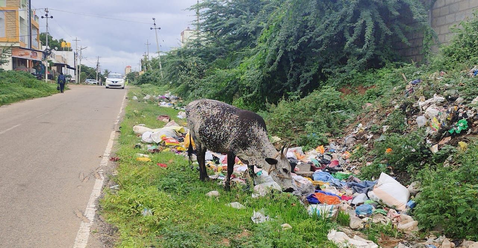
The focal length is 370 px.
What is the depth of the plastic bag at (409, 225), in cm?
493.0
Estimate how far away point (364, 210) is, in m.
5.418
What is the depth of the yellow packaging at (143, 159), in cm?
783.6
